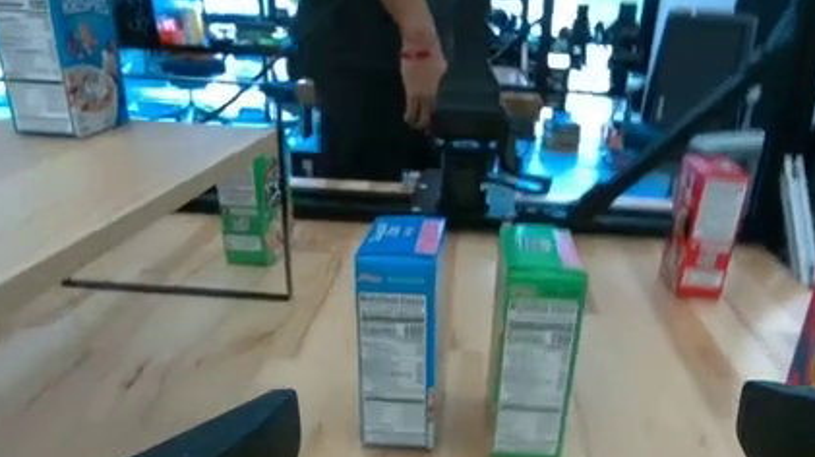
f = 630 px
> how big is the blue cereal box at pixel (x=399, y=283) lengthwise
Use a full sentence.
The overall length of the blue cereal box at pixel (x=399, y=283) works out to 5.4 inches.
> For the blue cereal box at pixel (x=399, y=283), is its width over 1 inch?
Yep.
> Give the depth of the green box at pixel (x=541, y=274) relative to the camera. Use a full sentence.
From where the picture was taken, the green box at pixel (x=541, y=274) is about 13.0 inches away.
